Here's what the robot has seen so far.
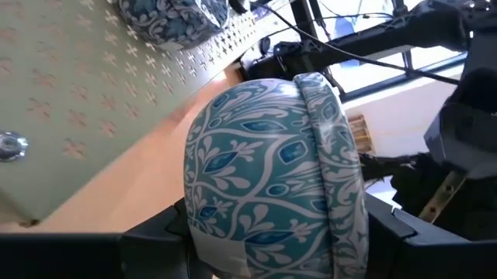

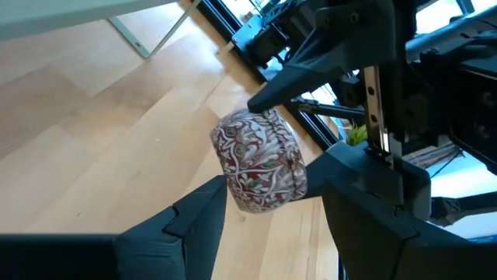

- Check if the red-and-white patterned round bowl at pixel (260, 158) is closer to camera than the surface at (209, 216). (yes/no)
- no
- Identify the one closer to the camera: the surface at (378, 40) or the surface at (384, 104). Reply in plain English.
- It looks like the surface at (378, 40) is nearer.
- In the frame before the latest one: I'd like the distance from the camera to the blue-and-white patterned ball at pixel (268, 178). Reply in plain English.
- 5.5 centimeters or so.
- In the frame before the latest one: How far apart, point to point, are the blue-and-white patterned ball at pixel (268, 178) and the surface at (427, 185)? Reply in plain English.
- About 20.3 centimeters.
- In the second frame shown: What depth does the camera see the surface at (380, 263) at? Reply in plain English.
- Somewhere near 6.7 centimeters.
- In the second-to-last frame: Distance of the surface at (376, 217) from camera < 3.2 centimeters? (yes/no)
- no
